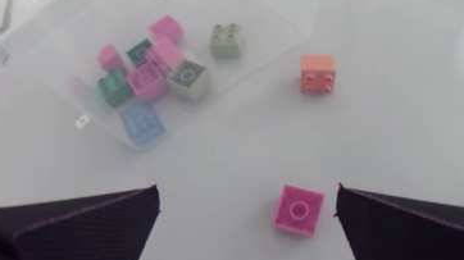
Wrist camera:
Sweeping the green brick @ (226, 36) away from the pink brick @ (298, 210) means moving it which way in the image, left or right?

left

Which side of the pink brick @ (298, 210), right or left in the image, would need padding to protect it from a sideways knock against the green brick @ (226, 36)?

left

